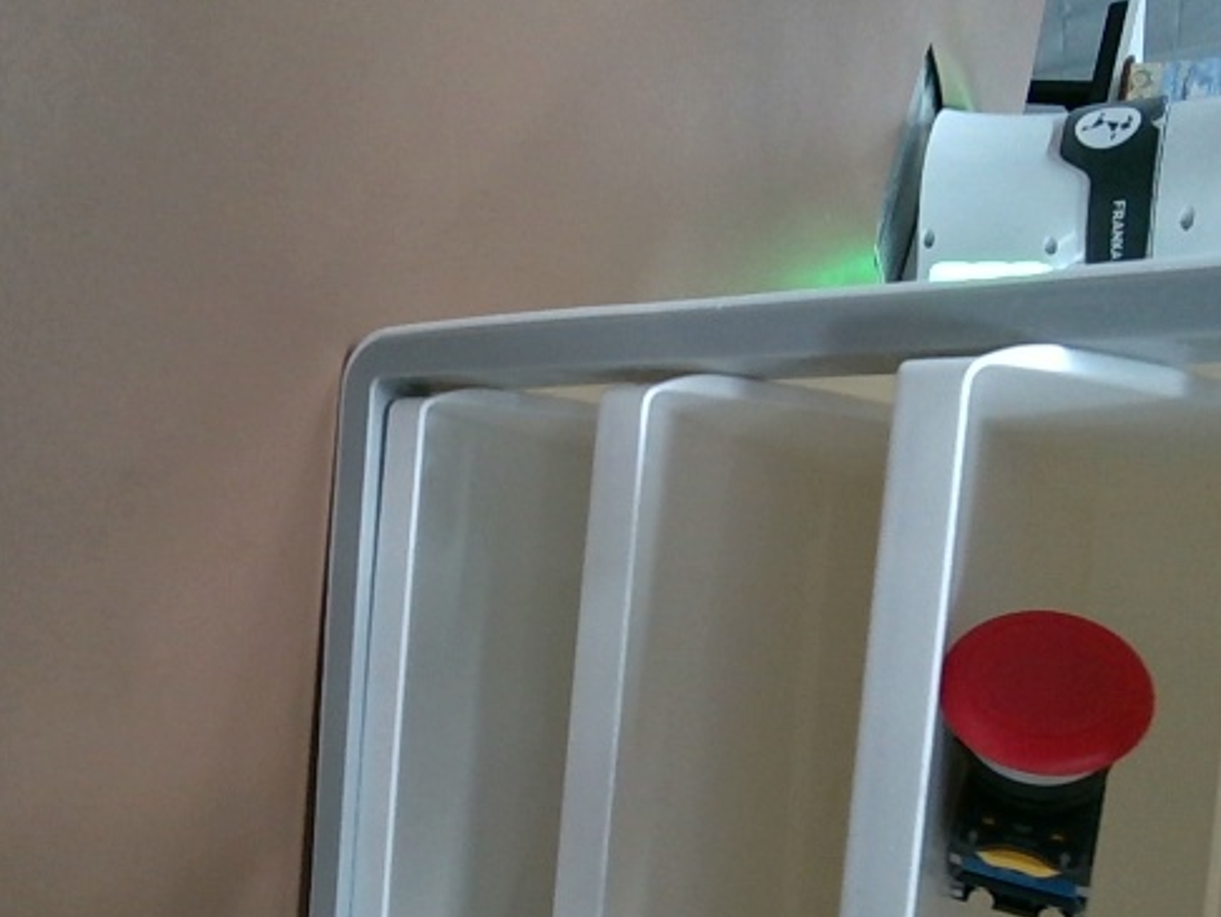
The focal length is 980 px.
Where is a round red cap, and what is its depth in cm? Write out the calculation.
Location: (1048, 692)
Endpoints: (1048, 611), (1048, 775)
Span in the image = 775 − 611 = 164 px
True span ≈ 3.4 cm
Depth = focal length × true span ÷ span in the image = 980 × 3.4 ÷ 164 = 20.3 cm
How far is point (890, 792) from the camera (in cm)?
16.7
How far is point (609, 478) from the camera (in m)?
0.21
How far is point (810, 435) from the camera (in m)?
0.22
